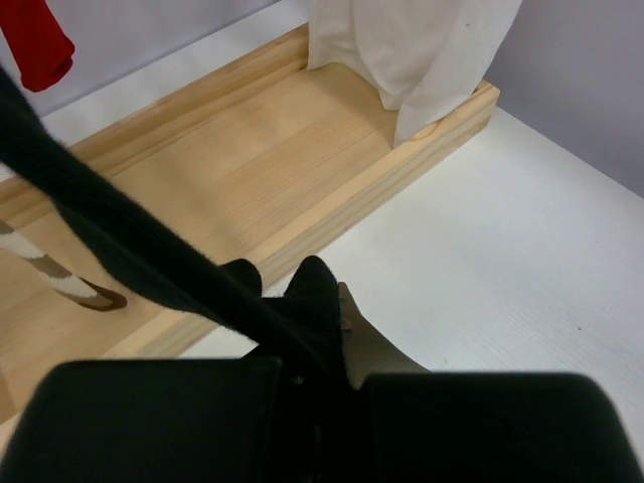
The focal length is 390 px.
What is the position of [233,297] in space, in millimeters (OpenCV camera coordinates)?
(-15, 9, 65)

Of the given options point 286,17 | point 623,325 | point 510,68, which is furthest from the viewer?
point 286,17

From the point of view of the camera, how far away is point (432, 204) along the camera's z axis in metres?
0.403

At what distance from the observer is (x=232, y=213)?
40.1 centimetres

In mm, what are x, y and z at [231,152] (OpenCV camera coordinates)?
(-108, -101, 443)

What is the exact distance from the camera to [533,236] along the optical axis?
0.379 meters

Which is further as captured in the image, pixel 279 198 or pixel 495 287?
pixel 279 198

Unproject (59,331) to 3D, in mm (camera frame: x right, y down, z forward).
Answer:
(-238, 80, 346)

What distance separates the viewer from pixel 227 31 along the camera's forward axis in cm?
57.0

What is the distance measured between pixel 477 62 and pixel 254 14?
403 mm

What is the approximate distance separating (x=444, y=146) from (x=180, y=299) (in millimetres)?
389

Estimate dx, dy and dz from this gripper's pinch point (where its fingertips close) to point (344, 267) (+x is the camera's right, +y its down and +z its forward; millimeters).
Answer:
(15, 4, 222)

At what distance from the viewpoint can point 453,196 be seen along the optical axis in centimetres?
40.7

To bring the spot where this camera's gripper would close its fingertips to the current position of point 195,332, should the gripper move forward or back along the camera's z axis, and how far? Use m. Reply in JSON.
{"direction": "forward", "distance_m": 0.178}

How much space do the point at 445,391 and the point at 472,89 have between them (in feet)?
1.244

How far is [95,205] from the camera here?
5.4cm

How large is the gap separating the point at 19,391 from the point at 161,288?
0.362 m

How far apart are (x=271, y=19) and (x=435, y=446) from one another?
0.657 meters

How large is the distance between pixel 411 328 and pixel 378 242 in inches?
3.54

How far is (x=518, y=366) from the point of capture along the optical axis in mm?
320

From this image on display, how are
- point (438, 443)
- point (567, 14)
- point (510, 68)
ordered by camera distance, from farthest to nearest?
1. point (510, 68)
2. point (567, 14)
3. point (438, 443)

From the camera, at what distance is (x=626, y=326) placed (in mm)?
332

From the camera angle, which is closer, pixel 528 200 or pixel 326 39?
pixel 528 200

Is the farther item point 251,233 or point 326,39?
point 326,39

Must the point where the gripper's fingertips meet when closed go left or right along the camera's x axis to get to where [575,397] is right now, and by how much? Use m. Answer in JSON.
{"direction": "right", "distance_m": 0.020}

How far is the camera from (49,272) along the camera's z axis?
26.9cm

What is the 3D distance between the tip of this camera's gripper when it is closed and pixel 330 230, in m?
0.218
